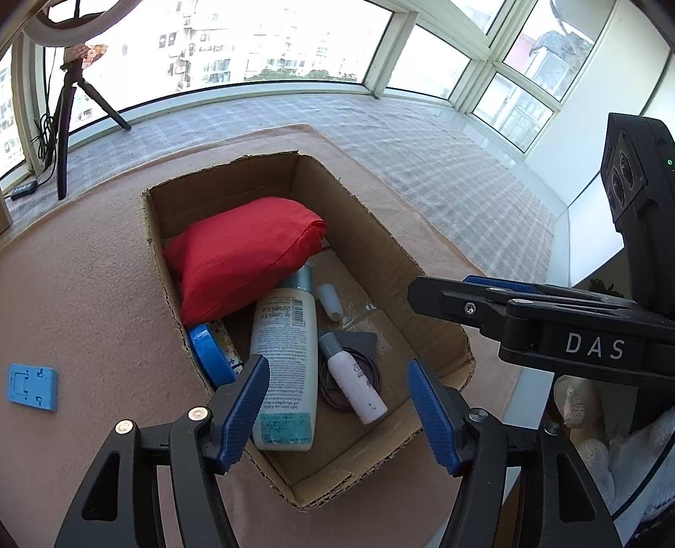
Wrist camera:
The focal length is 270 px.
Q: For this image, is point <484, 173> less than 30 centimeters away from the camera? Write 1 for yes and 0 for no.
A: 0
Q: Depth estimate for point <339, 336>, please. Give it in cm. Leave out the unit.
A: 21.0
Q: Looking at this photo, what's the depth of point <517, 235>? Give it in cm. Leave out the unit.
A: 46.3
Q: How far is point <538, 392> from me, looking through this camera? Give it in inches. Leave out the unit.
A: 10.0
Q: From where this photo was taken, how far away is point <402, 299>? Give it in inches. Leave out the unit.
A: 8.9
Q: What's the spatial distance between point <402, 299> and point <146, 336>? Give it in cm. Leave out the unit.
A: 21.5
